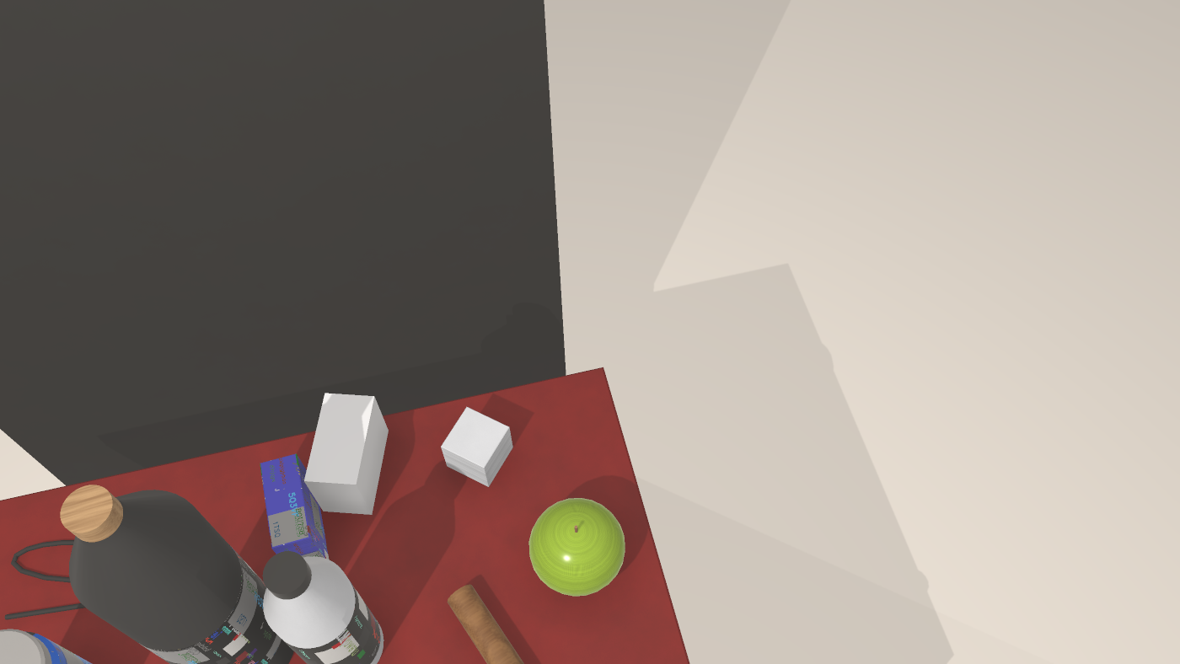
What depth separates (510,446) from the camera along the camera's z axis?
94.8 centimetres

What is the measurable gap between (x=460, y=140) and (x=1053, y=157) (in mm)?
1567

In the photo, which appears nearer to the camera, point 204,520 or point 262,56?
point 204,520

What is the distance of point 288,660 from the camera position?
856 mm

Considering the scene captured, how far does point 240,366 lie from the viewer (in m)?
1.32

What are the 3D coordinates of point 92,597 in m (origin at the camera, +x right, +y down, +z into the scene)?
(-0.312, 0.167, 0.640)

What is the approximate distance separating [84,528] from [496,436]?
38.4cm

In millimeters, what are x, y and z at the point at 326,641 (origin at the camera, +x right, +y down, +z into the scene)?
(-192, 226, 746)

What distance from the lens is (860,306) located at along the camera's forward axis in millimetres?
1971

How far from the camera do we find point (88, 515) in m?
0.60

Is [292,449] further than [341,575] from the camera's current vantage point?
Yes

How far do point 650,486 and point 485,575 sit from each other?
2.986 ft

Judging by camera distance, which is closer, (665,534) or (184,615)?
(184,615)

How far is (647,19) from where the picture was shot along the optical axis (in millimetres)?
2383

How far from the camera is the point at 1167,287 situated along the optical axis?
6.520ft

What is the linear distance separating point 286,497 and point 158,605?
212 mm

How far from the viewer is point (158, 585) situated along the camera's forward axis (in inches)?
25.25
